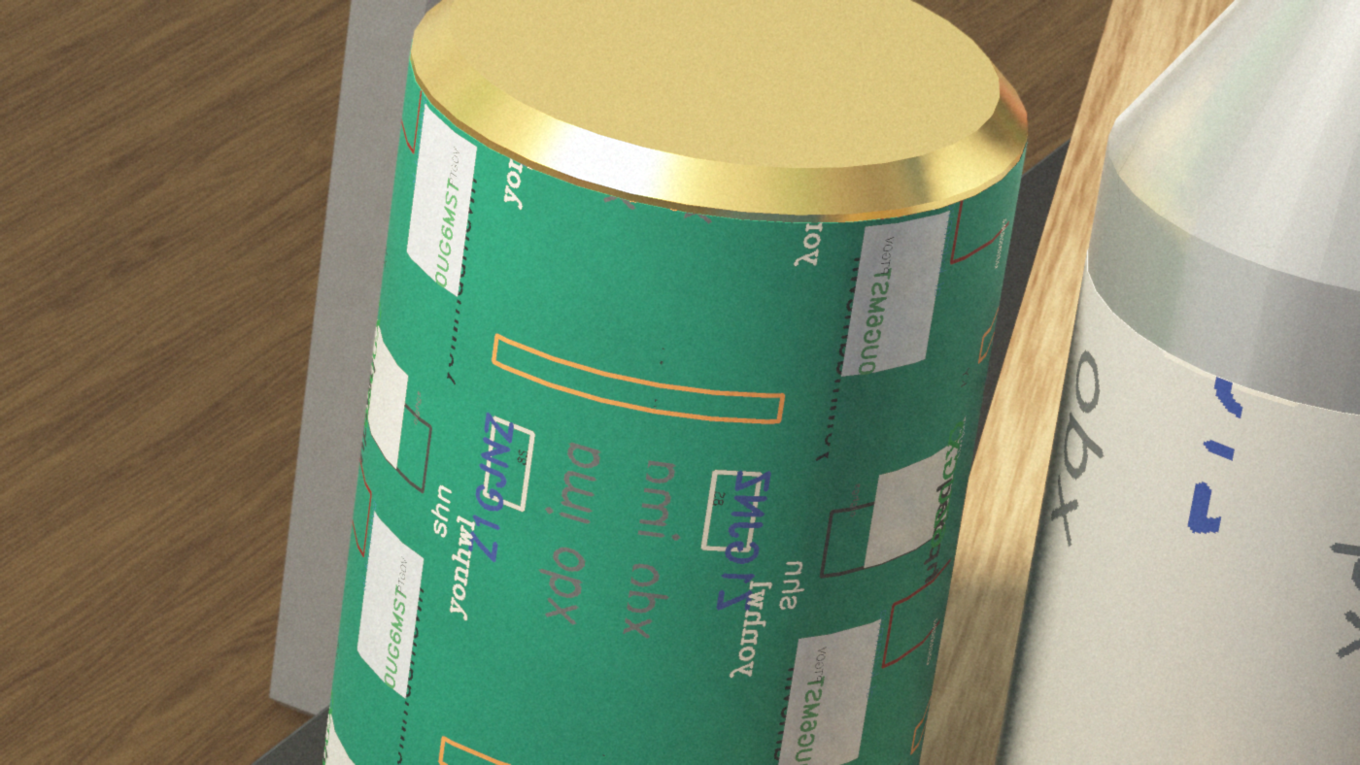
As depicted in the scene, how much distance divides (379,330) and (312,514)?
1.654 m

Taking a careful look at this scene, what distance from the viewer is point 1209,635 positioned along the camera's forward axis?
0.690 m

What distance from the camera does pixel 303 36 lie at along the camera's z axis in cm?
303.4

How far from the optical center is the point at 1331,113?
67.1cm

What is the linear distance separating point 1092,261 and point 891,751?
6.7 cm

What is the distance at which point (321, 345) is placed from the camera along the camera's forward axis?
91.64 inches

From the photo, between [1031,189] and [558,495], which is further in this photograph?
[1031,189]

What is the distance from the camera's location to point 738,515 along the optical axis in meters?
0.684

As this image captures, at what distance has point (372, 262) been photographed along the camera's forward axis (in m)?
2.303

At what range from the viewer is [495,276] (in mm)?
680

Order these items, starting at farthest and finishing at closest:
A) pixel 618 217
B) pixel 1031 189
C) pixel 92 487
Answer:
pixel 92 487 > pixel 1031 189 > pixel 618 217

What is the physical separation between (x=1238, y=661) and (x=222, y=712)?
172.3cm

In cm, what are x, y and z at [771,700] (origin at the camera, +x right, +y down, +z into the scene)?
(1.1, 3.8, 69.8)

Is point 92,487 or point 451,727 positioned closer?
point 451,727

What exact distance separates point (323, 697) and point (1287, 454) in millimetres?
1726

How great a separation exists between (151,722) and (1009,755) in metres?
1.674

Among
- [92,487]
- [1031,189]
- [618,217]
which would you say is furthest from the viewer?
[92,487]

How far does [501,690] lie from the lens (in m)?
0.699

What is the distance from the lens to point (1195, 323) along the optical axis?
678mm

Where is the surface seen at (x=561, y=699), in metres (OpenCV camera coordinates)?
(-0.014, 0.037, 0.696)

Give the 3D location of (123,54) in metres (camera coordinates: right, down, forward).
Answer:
(-0.281, -0.166, 2.981)

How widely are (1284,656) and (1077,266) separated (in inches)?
9.62
